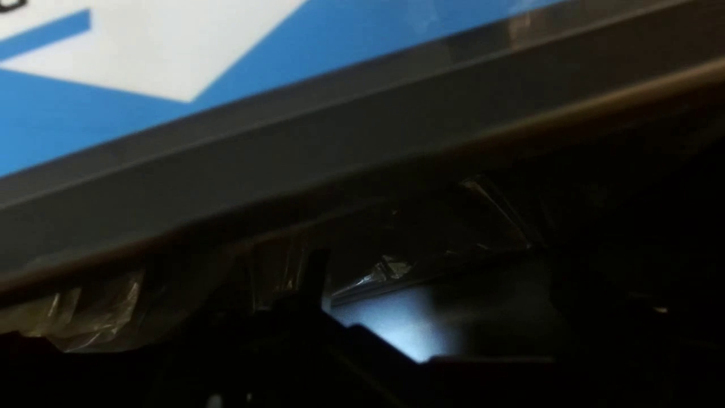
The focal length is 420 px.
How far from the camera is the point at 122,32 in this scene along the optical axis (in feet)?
0.33

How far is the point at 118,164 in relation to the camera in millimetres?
92

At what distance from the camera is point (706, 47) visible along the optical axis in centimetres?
8.0

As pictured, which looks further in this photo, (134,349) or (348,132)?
(134,349)

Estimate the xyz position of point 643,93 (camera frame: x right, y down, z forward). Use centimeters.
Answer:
(5.5, -2.2, 8.2)

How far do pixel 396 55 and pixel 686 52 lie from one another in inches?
2.21

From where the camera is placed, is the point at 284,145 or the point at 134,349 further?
the point at 134,349

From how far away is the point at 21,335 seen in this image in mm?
240

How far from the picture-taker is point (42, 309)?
0.22 m

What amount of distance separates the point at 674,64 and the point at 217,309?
404mm

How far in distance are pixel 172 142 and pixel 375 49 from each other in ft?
0.16

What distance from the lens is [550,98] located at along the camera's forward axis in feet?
0.27

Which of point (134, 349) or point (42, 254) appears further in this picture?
point (134, 349)

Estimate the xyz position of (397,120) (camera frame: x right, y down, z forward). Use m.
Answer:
(0.007, -0.018, 0.085)

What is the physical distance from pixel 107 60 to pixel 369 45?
0.06 metres

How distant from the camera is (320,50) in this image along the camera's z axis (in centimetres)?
9.1

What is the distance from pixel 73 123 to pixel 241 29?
0.04 m

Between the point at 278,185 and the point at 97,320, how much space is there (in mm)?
238

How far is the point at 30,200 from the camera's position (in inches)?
3.70

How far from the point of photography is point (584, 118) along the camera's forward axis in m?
0.08

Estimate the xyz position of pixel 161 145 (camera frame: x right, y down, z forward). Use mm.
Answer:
(-45, -14, 92)
